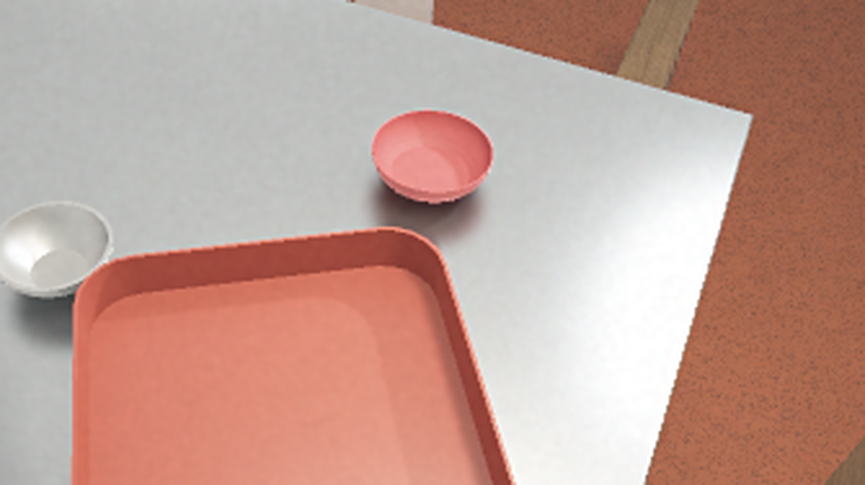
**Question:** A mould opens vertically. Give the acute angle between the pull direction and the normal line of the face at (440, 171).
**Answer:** 0°.

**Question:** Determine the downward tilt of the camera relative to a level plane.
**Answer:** 47°.

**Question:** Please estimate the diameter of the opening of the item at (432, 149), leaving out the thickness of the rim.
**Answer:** 0.11m.

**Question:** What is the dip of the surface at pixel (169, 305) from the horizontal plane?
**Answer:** 1°.

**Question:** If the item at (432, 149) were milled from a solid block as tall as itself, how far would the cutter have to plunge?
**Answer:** 0.03m.

